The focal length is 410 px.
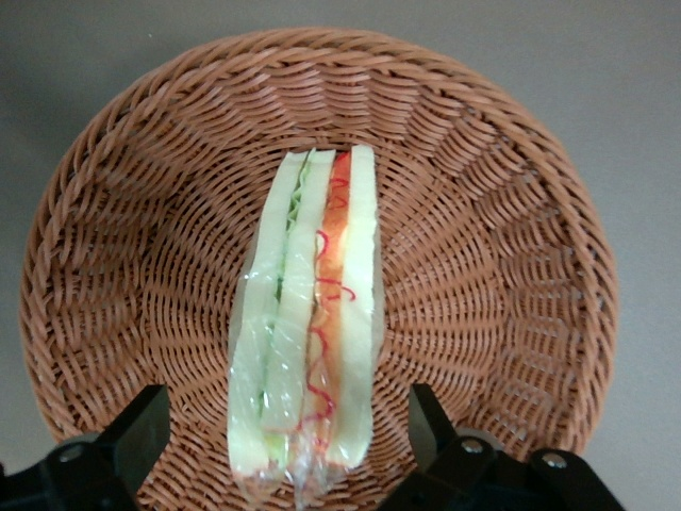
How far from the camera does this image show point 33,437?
0.277m

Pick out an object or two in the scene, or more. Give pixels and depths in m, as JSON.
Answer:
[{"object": "basket", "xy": [490, 267], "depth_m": 0.234}, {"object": "sandwich", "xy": [309, 309], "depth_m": 0.154}]

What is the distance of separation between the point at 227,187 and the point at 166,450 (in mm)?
162

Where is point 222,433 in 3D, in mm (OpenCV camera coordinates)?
(-76, 109, 260)

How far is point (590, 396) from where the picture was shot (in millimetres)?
200

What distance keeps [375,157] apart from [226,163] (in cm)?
8.2

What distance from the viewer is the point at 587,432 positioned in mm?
205

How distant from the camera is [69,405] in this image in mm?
220

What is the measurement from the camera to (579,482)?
92 millimetres

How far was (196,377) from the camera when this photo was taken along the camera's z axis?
253 millimetres

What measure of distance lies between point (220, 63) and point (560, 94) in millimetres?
182

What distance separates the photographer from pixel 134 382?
247 millimetres

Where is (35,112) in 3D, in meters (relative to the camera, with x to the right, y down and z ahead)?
(-0.178, -0.086, 0.237)

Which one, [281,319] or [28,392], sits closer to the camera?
[281,319]

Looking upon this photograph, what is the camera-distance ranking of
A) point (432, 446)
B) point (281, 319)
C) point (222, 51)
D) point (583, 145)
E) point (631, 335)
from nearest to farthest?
point (432, 446) → point (281, 319) → point (222, 51) → point (583, 145) → point (631, 335)

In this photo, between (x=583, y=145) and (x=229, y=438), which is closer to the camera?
(x=229, y=438)

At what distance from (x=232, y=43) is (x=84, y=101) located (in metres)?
0.116

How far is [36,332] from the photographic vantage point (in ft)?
0.674
